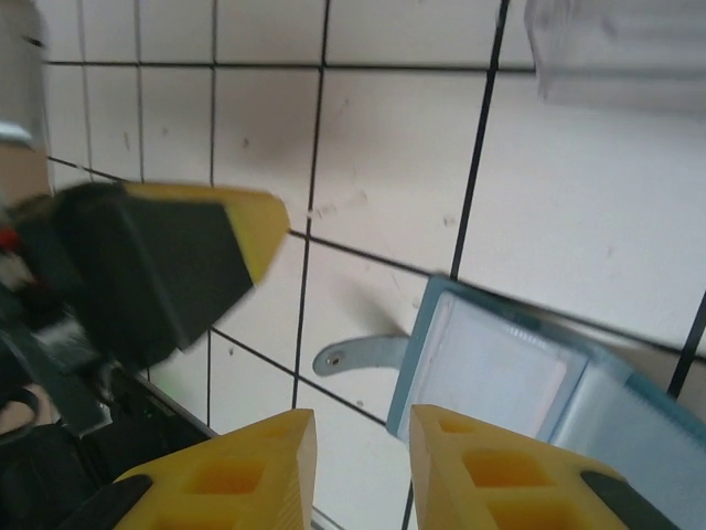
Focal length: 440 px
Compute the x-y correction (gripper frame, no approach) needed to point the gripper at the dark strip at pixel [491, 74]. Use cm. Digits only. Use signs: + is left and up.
(-6, 6)

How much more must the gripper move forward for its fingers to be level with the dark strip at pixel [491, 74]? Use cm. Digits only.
14

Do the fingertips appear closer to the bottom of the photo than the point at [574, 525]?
no

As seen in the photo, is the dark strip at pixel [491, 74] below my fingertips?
no

